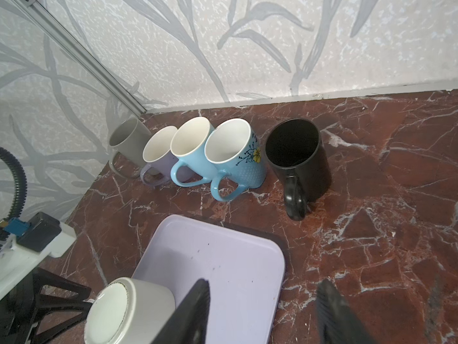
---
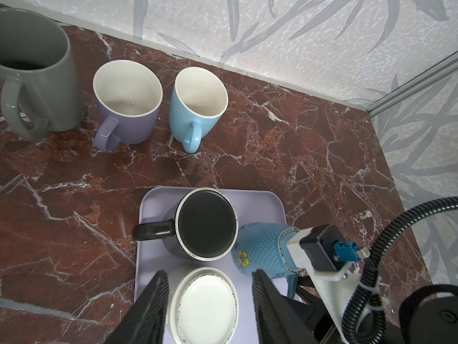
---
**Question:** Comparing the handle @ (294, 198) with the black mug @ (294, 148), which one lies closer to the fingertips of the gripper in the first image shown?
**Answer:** handle

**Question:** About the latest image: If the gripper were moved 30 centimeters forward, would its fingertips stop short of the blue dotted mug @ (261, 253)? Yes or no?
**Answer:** No

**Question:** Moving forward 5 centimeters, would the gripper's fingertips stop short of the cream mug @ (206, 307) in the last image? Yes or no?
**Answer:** Yes

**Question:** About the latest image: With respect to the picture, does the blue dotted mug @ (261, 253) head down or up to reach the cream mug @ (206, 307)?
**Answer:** down

